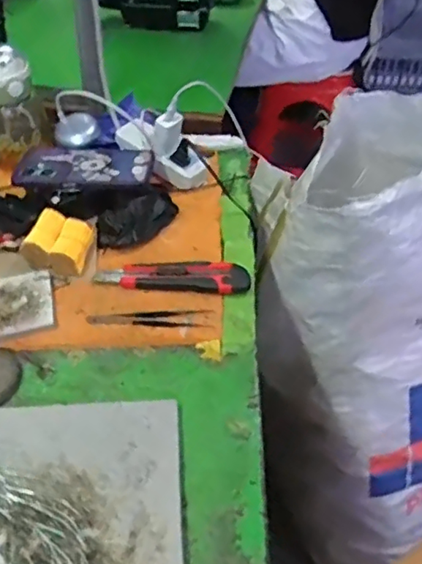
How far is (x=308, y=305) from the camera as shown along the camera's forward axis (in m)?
0.72

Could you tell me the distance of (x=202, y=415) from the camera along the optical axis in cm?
51.1

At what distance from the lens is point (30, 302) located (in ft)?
1.95

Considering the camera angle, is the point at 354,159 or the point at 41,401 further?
the point at 354,159

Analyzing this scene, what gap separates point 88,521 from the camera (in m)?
0.44

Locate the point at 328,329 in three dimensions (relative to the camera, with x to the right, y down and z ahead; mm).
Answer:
(149, 59, 730)

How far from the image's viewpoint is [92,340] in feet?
1.87

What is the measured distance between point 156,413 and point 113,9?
108.0cm

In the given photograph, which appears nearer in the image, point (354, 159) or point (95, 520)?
point (95, 520)

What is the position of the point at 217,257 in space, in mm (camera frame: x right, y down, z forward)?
(8, -30, 663)

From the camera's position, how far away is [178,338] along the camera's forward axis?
0.57 meters

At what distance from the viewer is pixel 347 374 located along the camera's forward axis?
0.77m

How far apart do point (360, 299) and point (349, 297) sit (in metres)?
0.01

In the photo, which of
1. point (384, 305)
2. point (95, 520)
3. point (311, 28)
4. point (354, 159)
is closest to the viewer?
point (95, 520)

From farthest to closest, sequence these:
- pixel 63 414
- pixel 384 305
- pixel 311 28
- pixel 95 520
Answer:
pixel 311 28 > pixel 384 305 > pixel 63 414 > pixel 95 520

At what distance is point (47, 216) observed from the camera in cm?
64.4

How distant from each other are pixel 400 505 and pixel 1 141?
0.82 m

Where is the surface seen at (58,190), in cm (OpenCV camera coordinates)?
(-18.5, -11.1, 67.7)

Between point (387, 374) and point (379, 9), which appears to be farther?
point (379, 9)

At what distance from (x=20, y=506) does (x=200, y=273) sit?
0.28m

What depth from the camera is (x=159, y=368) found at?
55.4cm

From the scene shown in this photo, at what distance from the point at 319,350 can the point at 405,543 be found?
43.9 centimetres

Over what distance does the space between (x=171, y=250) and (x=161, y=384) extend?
18.2 centimetres
